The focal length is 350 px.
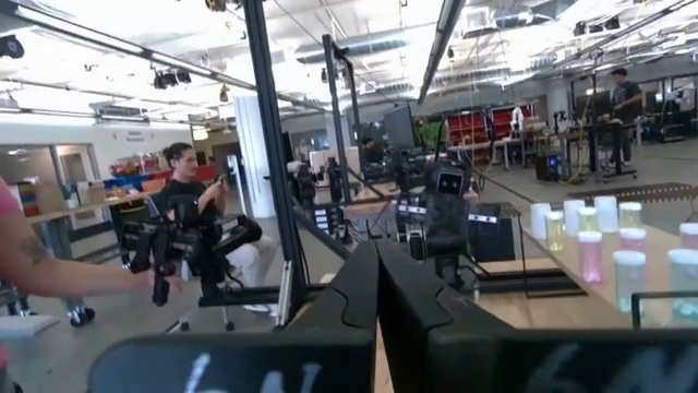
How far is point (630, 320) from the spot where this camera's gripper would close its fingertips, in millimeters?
384

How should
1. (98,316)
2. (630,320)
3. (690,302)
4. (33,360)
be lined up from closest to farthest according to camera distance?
(690,302)
(630,320)
(33,360)
(98,316)

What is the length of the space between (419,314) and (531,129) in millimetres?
5256

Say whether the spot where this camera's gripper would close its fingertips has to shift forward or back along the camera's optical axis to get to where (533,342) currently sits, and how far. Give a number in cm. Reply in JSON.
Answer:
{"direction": "back", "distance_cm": 7.4}

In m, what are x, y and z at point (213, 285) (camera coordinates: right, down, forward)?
(-0.355, 0.241, 0.924)

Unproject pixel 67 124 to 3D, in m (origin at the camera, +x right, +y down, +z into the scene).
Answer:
(-3.163, -0.768, 3.928)

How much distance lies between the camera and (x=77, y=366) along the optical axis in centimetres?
221.1

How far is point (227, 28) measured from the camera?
3.539 meters

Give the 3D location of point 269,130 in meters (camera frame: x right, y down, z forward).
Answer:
(-0.191, -0.153, 0.860)

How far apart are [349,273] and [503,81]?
5.217 meters

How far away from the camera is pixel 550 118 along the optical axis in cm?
460.2

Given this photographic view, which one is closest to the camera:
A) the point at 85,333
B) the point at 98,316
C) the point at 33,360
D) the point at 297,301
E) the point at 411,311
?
the point at 411,311

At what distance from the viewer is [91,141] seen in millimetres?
4063

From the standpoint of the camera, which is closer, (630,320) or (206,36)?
(630,320)

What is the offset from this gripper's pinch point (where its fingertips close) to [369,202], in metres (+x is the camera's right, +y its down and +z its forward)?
(0.112, 0.034, 1.981)

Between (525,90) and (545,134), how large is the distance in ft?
2.131

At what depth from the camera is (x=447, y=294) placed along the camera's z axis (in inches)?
2.70

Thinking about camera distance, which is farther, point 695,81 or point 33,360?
point 695,81

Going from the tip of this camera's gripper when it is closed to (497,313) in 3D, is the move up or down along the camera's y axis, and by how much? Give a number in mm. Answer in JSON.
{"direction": "down", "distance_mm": 216}

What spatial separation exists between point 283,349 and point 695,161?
607.7 centimetres

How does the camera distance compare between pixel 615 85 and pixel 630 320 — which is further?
pixel 615 85

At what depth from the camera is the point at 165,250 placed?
924 millimetres

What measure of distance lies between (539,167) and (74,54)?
18.821 feet

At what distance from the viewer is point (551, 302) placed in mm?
699

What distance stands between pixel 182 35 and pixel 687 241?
12.980 feet

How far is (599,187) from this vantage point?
429.7 cm

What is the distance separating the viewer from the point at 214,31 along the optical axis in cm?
352.8
